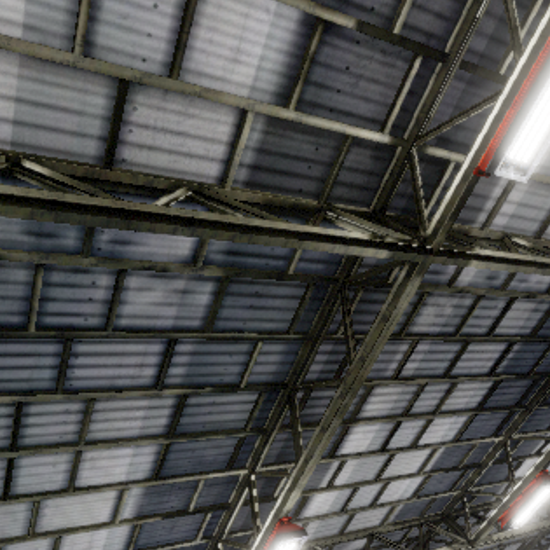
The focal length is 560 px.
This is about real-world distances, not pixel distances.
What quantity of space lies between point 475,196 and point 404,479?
688 cm

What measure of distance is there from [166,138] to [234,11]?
127 centimetres

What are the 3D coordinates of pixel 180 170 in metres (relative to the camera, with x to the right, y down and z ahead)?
(-1.05, -1.08, 6.22)

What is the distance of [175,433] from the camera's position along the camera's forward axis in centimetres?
821

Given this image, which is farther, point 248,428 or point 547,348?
point 547,348

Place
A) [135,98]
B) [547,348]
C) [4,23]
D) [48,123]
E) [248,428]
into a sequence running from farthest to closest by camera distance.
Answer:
[547,348] > [248,428] > [135,98] > [48,123] > [4,23]

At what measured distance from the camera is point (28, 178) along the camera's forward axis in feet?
16.6

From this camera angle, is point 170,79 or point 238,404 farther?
point 238,404

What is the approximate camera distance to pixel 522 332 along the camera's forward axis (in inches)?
473

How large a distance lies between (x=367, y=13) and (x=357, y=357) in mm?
3958

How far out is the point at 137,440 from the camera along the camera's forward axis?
7.74 metres

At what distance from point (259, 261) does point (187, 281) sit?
101 cm

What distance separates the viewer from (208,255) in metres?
6.96

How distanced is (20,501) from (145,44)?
601 cm

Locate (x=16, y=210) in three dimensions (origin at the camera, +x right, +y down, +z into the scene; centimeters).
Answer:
(-202, -50, 426)

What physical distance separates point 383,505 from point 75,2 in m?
12.0

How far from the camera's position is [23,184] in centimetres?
535

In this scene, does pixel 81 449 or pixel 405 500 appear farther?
pixel 405 500

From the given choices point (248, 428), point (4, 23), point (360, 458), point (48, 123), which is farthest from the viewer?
point (360, 458)

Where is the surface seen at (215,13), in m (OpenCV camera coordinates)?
(-0.61, -2.35, 5.70)

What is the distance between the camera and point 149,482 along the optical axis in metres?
8.34

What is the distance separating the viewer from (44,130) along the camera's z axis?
5.25 metres

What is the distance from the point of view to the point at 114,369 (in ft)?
22.9
